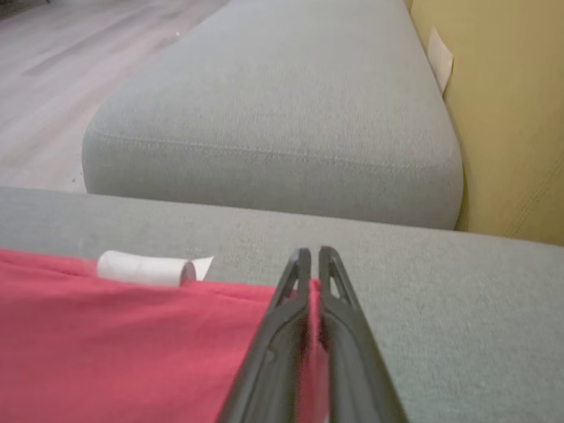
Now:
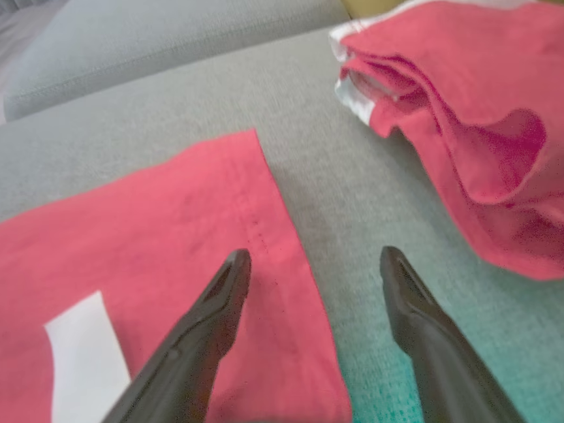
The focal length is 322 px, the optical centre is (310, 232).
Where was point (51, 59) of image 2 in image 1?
[147, 110]
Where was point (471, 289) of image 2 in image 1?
out of view
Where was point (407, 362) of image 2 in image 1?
out of view
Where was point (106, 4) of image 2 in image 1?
[226, 65]
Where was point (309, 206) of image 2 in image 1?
out of view
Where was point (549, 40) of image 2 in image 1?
out of view
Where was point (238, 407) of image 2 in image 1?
out of view
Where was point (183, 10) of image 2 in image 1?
[295, 115]
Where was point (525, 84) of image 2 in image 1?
out of view
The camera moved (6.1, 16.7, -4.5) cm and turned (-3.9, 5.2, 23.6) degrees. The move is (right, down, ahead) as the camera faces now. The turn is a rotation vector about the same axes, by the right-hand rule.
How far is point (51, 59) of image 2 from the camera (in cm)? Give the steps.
Match in image 1: (147, 110)
Lens distortion: too large to triangulate
Depth by eye ~ 45.3 cm
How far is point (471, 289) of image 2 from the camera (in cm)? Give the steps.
Match in image 1: out of view, so can't triangulate
Depth by eye ~ 11.5 cm
